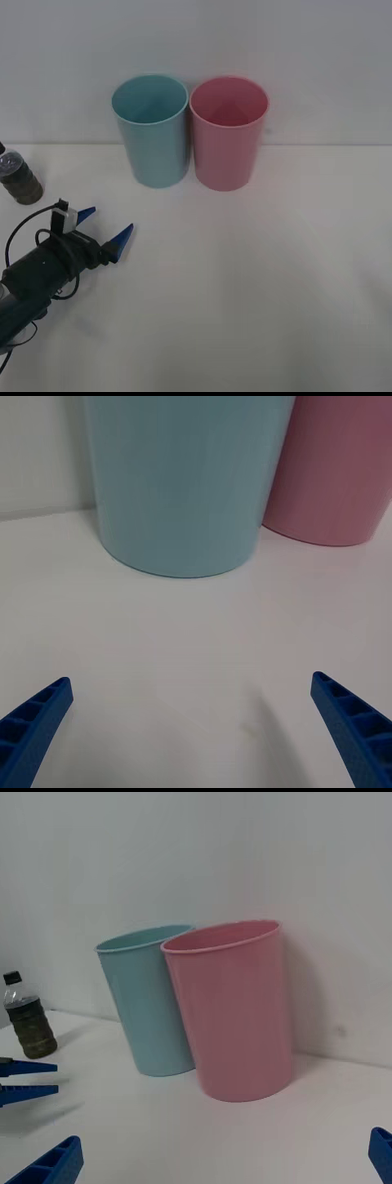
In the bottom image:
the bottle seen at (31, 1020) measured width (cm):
7
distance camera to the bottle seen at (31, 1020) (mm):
799
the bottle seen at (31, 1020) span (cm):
18
